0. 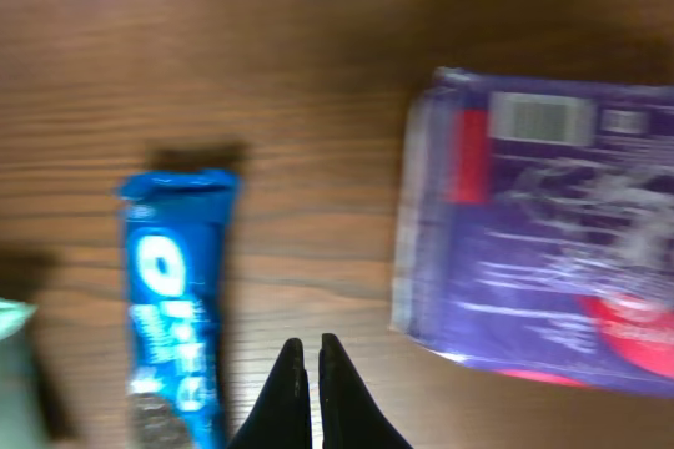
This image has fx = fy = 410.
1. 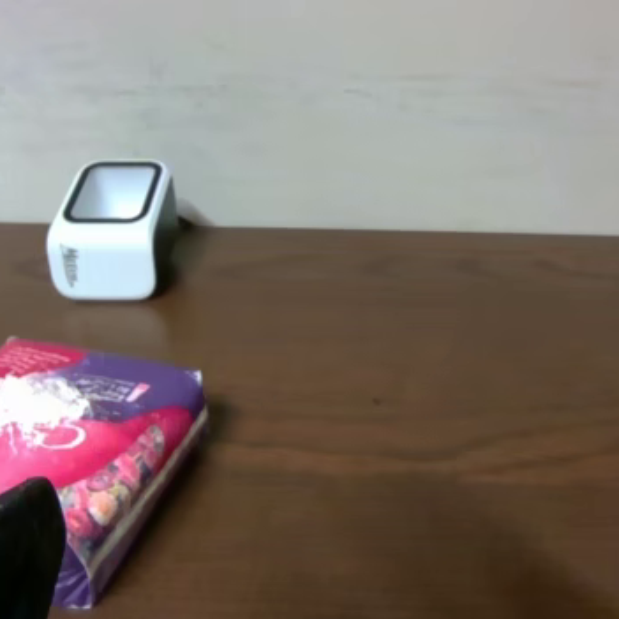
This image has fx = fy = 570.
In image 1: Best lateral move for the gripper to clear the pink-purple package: right.
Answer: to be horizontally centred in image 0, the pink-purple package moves left.
